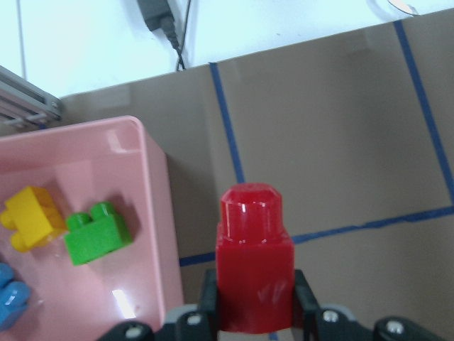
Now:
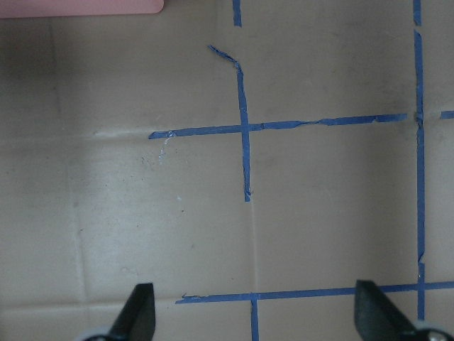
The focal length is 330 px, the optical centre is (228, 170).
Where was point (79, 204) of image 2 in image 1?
out of view
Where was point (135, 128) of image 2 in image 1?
out of view
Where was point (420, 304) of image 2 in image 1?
out of view
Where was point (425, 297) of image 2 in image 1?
out of view
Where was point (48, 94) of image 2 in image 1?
out of view
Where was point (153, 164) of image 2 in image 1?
out of view
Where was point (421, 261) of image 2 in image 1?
out of view
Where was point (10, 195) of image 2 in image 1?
out of view
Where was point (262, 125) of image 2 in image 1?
out of view
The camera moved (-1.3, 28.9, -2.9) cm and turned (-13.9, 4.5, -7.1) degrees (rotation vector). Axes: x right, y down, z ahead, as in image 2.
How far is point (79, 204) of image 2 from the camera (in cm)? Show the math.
Match in image 1: out of view, so can't triangulate
Estimated depth ~ 46.8 cm
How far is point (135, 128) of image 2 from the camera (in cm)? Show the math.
Match in image 1: out of view, so can't triangulate
Estimated depth ~ 45.6 cm
